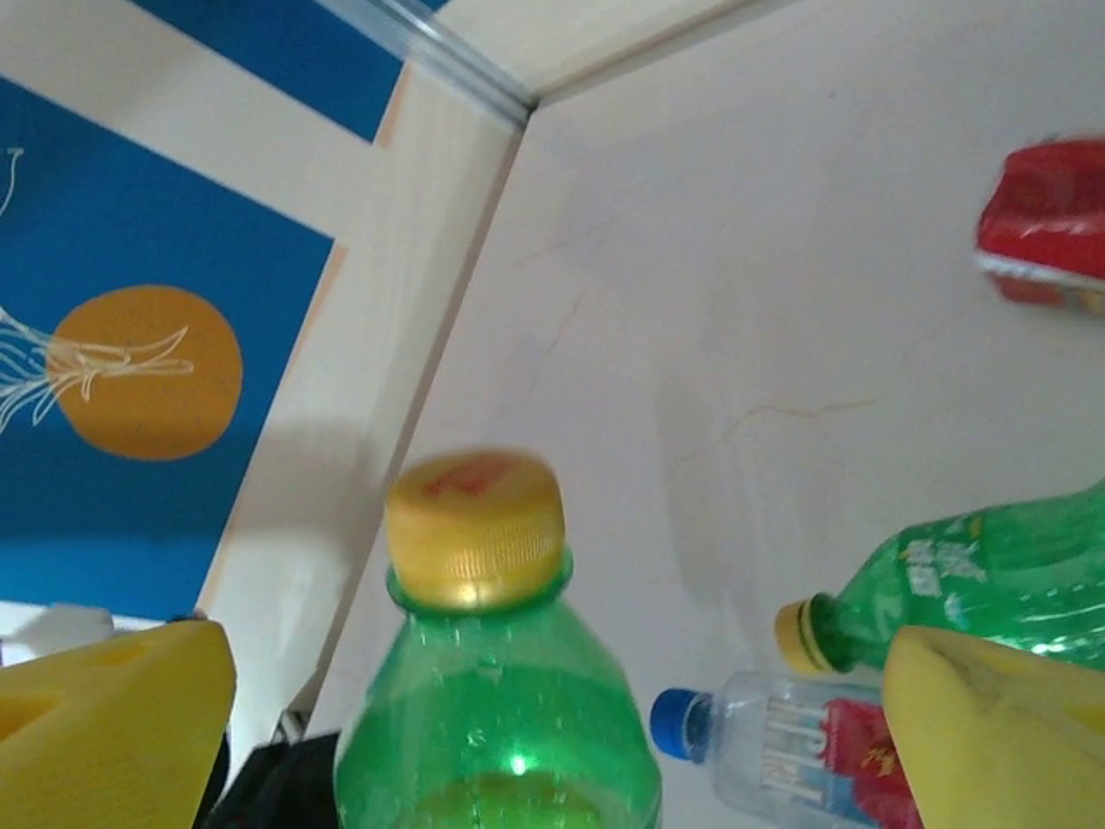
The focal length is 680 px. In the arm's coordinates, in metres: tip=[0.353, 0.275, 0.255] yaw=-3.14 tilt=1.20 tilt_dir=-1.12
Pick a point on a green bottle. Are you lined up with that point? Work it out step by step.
Green bottle: pixel (501, 717)
Where the gripper would land if lowered straight down: (1076, 750)
Error right in the image ≈ -0.020 m
Error up in the image ≈ -0.006 m, after correcting for the viewing angle (in raw pixels, the point is above the landing spot)
Image right, in the arm's axes = (cos(yaw), sin(yaw)) = (cos(-3.14), sin(-3.14)) = (-1.000, -0.002)
Image up, in the arm's axes = (-sin(yaw), cos(yaw)) = (0.002, -1.000)
Move = error right × image right + error up × image up = -0.020 × (-1.000, -0.002) + (-0.006) × (0.002, -1.000) = (0.020, 0.006) m
New position = tip + move = (0.353, 0.275) + (0.020, 0.006) = (0.373, 0.281) m
Length of the move = √(0.020² + 0.006²) = 0.021 m
Lined up (within 0.02 m)? 0.021 ≥ 0.02, so no
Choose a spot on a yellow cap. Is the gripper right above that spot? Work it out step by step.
Yellow cap: pixel (796, 638)
Where the gripper would land if lowered straight down: (1076, 750)
Error right in the image ≈ -0.073 m
Error up in the image ≈ 0.043 m
Image right, in the arm's axes = (cos(yaw), sin(yaw)) = (cos(-3.14), sin(-3.14)) = (-1.000, -0.002)
Image up, in the arm's axes = (-sin(yaw), cos(yaw)) = (0.002, -1.000)
Move = error right × image right + error up × image up = -0.073 × (-1.000, -0.002) + 0.043 × (0.002, -1.000) = (0.073, -0.043) m
New position = tip + move = (0.353, 0.275) + (0.073, -0.043) = (0.426, 0.232) m
Length of the move = √(0.073² + (-0.043)²) = 0.085 m
Lined up (within 0.02 m)? 0.085 ≥ 0.02, so no
